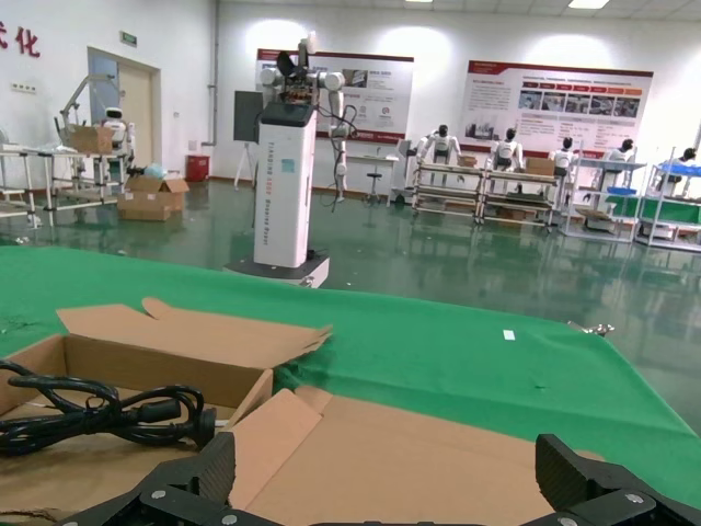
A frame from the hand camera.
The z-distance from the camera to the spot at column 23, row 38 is 178.8 inches.
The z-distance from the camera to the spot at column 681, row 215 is 204.2 inches.
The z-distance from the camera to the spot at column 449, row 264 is 158.3 inches.
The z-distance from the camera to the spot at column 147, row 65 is 233.1 inches.
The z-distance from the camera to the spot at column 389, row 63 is 248.9 inches.
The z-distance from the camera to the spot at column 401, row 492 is 13.7 inches.
